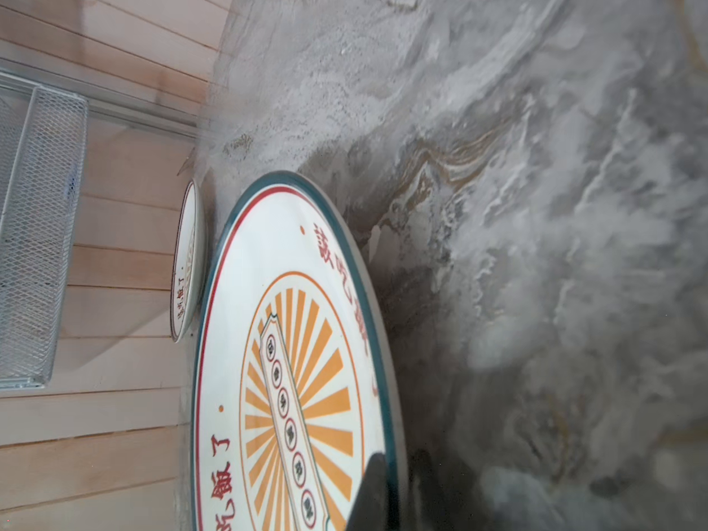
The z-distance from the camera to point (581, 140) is 2.8 inches.
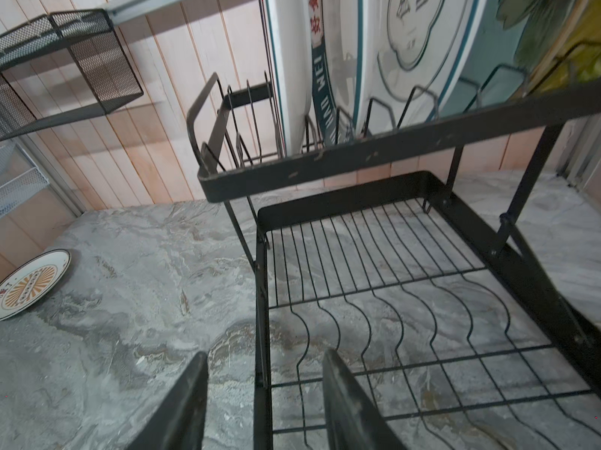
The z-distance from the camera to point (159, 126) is 21.4 inches.
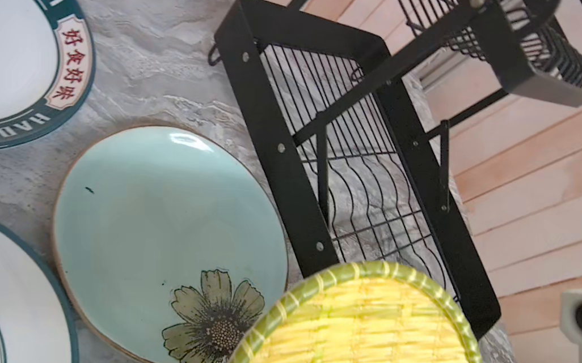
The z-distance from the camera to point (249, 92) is 15.6 inches.
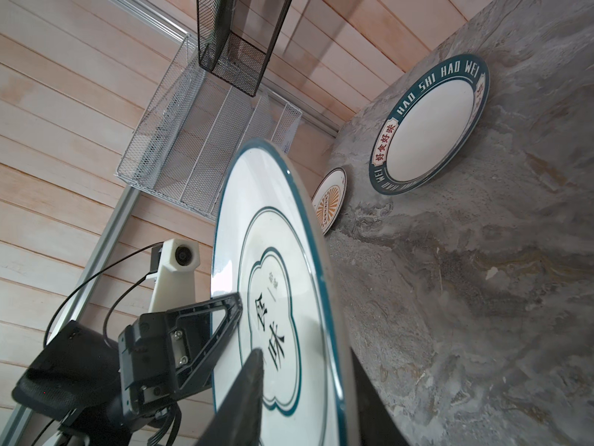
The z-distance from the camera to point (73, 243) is 22.4 inches.
